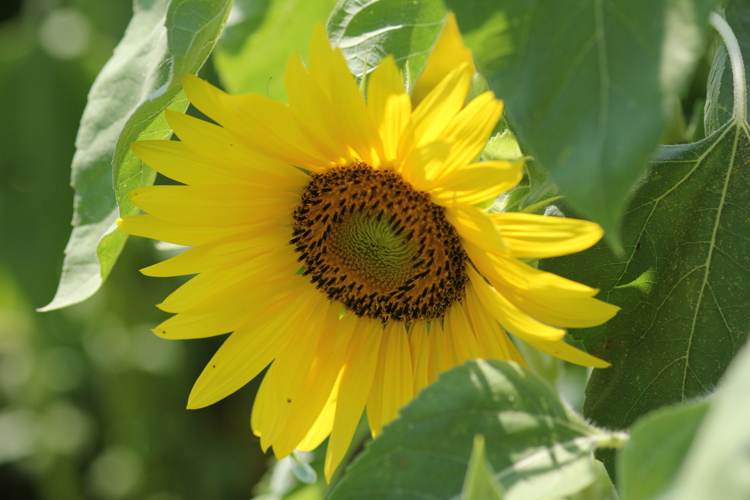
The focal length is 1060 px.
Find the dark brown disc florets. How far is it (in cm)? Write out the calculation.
Pixel: (379, 245)
Edge pixels: (302, 191), (455, 299)
Span in the image = sqrt((455 - 302)^2 + (299 - 191)^2) = 187 px
Physical span ≈ 7.1 cm
Depth = focal length * physical span / span in the image = 1060 * 7.1 / 187 = 40.2 cm
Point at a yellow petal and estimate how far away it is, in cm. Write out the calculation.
Pixel: (216, 204)
Edge pixels: (130, 198), (294, 207)
Span in the image = sqrt((294 - 130)^2 + (207 - 198)^2) = 164 px
Physical span ≈ 5.5 cm
Depth = focal length * physical span / span in the image = 1060 * 5.5 / 164 = 35.5 cm
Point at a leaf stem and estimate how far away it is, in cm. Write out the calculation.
Pixel: (735, 64)
Edge pixels: (715, 12), (746, 121)
Span in the image = sqrt((746 - 715)^2 + (121 - 12)^2) = 113 px
Physical span ≈ 3.5 cm
Depth = focal length * physical span / span in the image = 1060 * 3.5 / 113 = 32.8 cm
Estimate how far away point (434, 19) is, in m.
0.339
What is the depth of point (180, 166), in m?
0.345
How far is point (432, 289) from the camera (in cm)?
38.6
